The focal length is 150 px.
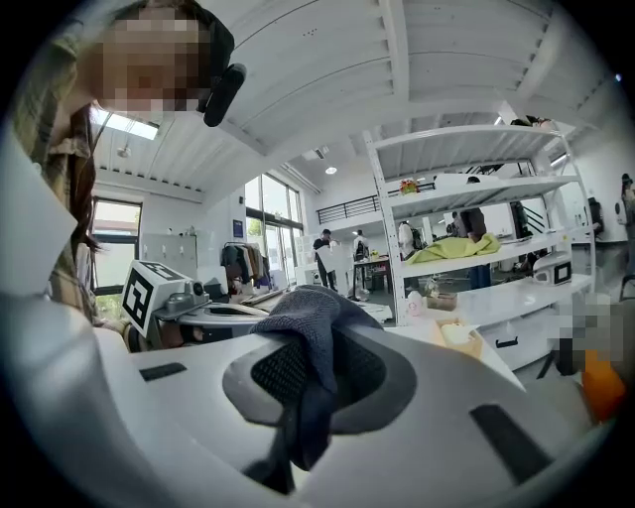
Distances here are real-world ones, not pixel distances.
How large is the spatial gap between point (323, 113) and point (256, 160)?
1.270 meters

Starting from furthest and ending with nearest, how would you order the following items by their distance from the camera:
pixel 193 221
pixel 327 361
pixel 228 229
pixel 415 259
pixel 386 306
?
pixel 228 229 > pixel 193 221 > pixel 386 306 > pixel 415 259 > pixel 327 361

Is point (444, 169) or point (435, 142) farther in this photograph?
point (444, 169)

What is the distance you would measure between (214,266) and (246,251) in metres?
0.931

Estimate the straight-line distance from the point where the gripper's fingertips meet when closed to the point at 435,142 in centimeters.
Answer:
132.4

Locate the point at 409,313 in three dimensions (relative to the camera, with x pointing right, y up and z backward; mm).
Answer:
(616, -439, -913)

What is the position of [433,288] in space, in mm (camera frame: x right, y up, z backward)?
(840, -285, -952)

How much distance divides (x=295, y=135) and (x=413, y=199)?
5.955 ft

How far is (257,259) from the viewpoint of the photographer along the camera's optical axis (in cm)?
378.9

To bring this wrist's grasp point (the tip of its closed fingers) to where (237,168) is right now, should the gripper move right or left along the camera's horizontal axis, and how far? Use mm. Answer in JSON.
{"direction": "left", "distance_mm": 1492}

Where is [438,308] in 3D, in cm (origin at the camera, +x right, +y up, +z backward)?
(86.4, -42.8, -90.0)

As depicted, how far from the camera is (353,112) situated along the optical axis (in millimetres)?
1350

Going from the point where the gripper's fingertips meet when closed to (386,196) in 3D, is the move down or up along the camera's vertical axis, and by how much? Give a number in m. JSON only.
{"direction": "up", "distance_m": 0.389}

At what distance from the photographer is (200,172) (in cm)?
229.4

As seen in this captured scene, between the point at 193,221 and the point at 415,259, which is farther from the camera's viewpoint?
the point at 193,221

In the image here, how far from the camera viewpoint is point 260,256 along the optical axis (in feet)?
12.762

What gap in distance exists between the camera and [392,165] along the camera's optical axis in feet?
3.612

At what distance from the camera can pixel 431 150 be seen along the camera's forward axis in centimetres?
86.9

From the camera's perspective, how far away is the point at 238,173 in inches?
91.61

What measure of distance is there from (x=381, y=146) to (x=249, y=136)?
178.4 cm

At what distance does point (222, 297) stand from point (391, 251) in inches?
79.54

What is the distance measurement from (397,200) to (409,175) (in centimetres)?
76.9

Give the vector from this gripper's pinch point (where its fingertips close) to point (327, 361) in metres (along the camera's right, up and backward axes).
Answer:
(0.011, -0.016, 0.026)

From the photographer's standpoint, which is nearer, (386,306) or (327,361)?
(327,361)

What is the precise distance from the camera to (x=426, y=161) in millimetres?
1028

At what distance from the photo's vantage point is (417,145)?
2.691ft

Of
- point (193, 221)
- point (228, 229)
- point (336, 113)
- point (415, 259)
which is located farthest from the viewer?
point (228, 229)
